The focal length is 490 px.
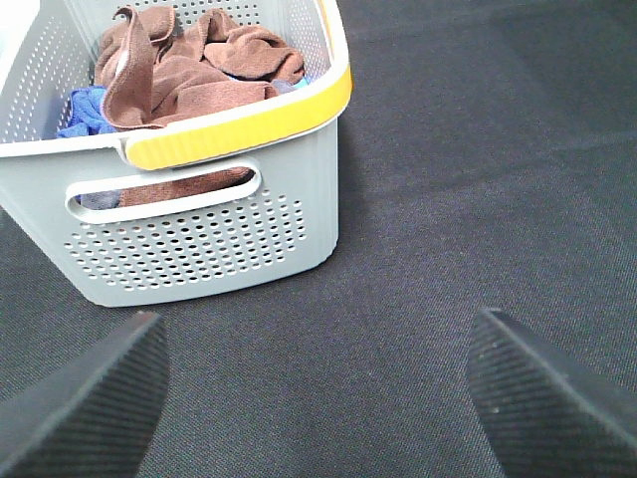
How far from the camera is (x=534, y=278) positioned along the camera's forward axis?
41.6 cm

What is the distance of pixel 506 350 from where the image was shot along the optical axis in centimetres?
10.1

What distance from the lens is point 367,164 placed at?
20.44 inches

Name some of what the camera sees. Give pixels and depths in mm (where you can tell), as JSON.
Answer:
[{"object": "blue cloth", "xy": [85, 106], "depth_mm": 484}, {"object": "brown towel", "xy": [158, 81]}]

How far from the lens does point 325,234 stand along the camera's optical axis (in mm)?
410

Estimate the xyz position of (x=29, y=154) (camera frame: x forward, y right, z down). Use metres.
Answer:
(0.276, -0.160, -0.035)

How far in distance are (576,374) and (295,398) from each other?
0.305 m

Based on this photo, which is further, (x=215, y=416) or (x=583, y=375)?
(x=215, y=416)

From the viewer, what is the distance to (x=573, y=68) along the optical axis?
597 millimetres

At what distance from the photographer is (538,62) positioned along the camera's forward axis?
0.610m

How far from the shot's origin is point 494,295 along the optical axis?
1.340 feet

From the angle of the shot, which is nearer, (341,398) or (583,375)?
(583,375)

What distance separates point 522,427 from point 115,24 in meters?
0.609

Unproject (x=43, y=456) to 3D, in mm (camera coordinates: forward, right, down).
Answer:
(68, -37, 33)

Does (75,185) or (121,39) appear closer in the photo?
(75,185)

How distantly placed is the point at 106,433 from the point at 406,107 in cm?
53.5

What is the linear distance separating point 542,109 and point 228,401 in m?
0.450

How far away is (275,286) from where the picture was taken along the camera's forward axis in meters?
0.430
